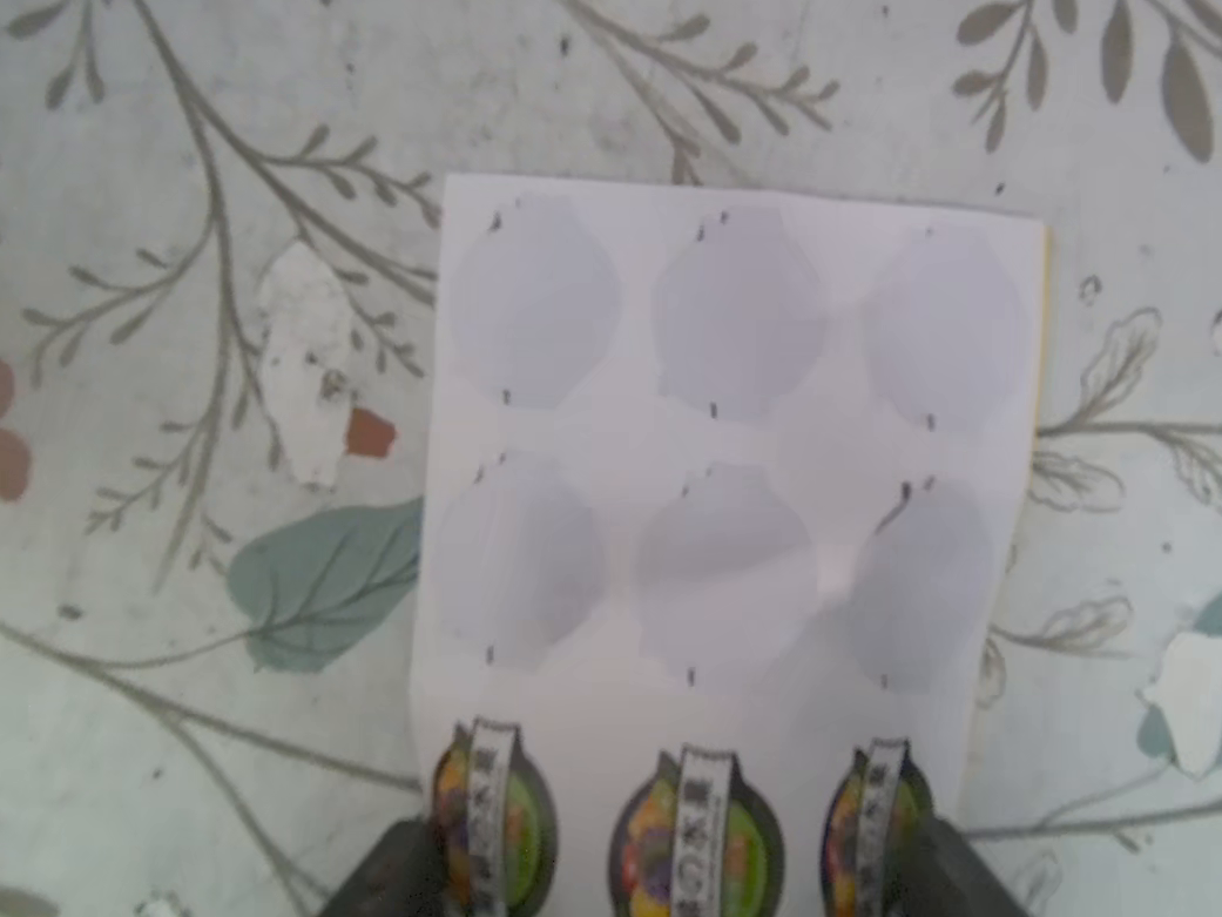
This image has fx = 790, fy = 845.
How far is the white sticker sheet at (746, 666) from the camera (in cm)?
9.6
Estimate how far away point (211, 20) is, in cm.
9.6
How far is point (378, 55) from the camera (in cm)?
9.6
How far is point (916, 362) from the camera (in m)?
0.095
